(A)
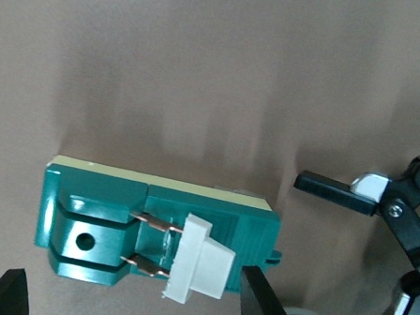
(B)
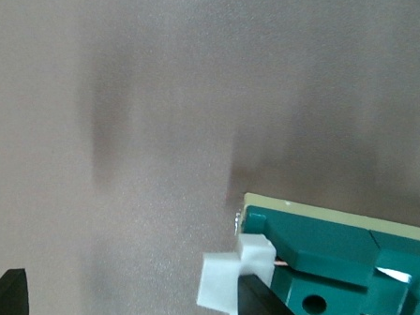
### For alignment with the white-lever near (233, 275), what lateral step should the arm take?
4.0 centimeters right

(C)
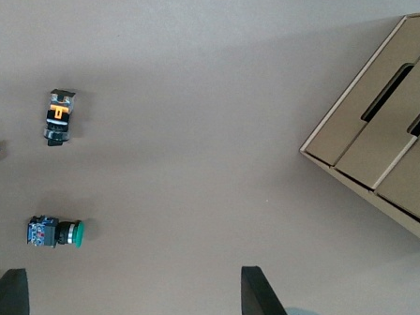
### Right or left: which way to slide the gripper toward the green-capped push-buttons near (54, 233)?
left

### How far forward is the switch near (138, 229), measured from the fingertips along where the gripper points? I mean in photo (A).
around 0.6 centimeters

